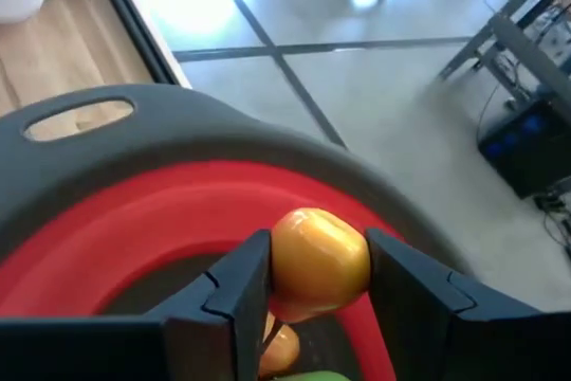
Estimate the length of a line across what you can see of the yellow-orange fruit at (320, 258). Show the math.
True span ≈ 2.9 cm
Opposite edges: (320, 210), (320, 313)
Span in the image = 313 − 210 = 103 px
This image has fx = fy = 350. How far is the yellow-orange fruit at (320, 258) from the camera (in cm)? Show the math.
Distance = focal length × true span ÷ span in the image = 350 × 2.9 ÷ 103 = 9.9 cm
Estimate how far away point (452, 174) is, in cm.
203.4
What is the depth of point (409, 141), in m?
2.02
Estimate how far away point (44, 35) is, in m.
0.38
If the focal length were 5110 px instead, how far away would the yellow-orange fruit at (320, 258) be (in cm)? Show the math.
Distance = focal length × true span ÷ span in the image = 5110 × 2.9 ÷ 103 = 143.9 cm
